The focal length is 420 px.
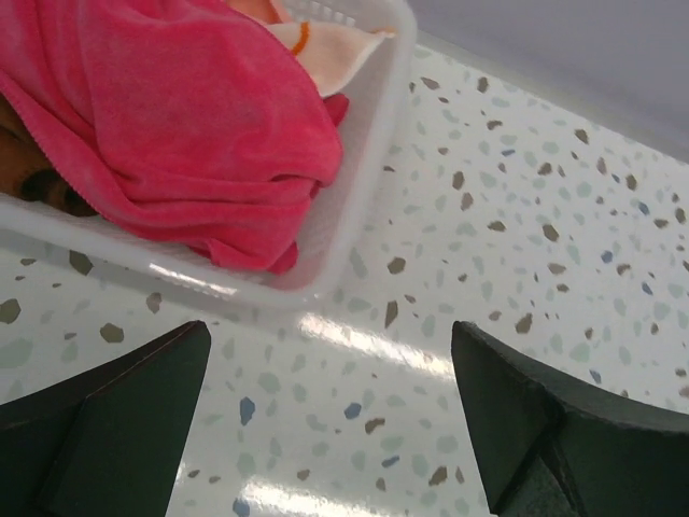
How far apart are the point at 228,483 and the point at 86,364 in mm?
145

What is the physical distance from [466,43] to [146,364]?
0.481 metres

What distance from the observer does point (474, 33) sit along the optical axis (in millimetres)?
455

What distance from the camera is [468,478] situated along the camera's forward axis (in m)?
0.368

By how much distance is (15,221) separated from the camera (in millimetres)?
238

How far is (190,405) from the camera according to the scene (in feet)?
0.428

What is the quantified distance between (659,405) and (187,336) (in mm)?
485

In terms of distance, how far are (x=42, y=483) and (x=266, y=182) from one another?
9.29 inches

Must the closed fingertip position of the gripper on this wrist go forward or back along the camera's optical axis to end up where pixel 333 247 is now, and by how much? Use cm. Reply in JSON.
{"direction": "forward", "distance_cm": 12.7}

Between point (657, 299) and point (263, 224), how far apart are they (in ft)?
1.399

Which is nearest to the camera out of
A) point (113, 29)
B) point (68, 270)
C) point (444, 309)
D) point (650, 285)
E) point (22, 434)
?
point (22, 434)

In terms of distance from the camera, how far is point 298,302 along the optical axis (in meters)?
0.264

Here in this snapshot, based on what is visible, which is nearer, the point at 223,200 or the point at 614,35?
the point at 223,200

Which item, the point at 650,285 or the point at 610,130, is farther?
the point at 610,130

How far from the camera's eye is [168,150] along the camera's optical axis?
0.974 feet

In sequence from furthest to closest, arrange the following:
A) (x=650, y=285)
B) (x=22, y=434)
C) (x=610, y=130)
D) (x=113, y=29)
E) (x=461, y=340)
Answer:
1. (x=610, y=130)
2. (x=650, y=285)
3. (x=113, y=29)
4. (x=461, y=340)
5. (x=22, y=434)

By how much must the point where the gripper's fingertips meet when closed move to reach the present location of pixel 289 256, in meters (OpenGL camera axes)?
(-0.040, 0.028, -0.174)

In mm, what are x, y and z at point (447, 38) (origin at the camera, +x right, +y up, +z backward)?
(106, 247, -459)

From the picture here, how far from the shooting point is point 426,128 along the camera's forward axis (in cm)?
42.9

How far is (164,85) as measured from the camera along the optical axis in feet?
0.901

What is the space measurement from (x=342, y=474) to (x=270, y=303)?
0.588ft

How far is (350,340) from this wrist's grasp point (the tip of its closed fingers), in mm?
227

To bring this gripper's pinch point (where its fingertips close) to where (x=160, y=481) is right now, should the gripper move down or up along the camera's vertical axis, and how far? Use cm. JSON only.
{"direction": "down", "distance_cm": 3.4}

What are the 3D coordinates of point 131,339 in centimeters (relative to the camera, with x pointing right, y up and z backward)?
(-17.6, -6.2, -33.3)

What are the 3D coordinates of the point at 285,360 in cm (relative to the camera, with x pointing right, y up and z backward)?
(-5.6, -8.3, -35.5)

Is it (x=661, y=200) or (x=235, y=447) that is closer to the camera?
(x=235, y=447)

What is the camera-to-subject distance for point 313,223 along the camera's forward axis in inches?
12.87
